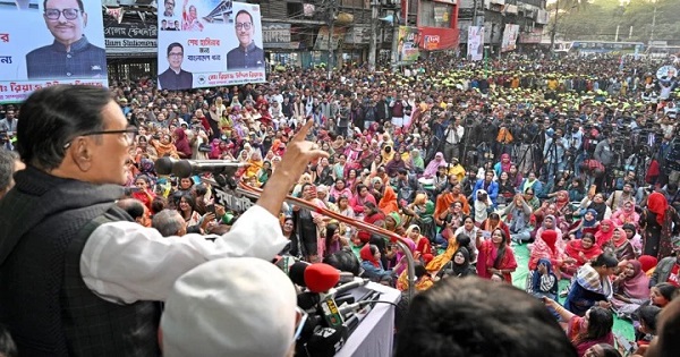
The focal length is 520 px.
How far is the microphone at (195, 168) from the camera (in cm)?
138.7
